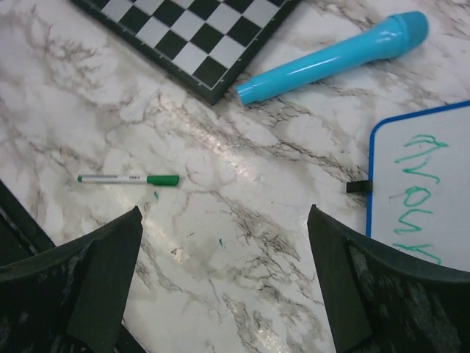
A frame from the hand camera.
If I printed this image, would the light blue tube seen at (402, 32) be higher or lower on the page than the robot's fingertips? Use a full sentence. The light blue tube seen at (402, 32) is higher in the image.
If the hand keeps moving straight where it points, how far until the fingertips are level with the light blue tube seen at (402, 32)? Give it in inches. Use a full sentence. The along-axis distance from the fingertips to the light blue tube works out to 10.1 inches.
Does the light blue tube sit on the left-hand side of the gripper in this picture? No
